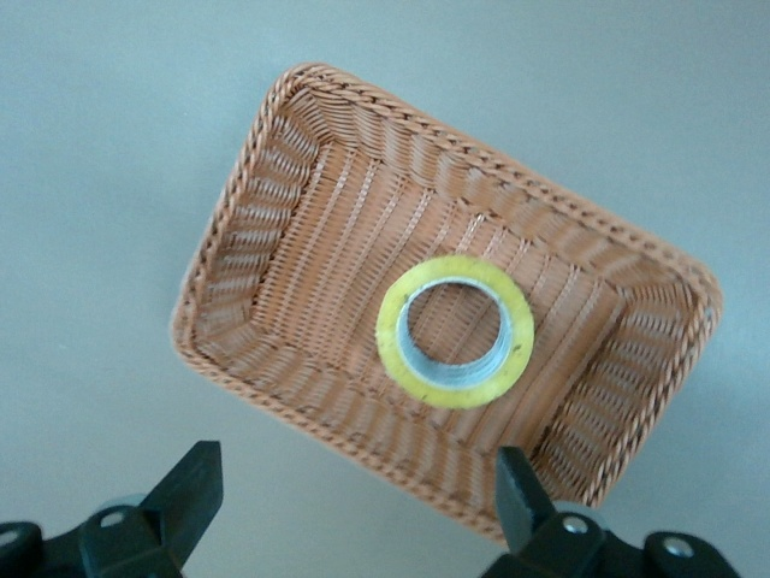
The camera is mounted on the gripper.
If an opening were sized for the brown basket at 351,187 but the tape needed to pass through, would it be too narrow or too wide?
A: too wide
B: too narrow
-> A
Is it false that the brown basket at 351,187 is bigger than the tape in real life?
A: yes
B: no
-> B
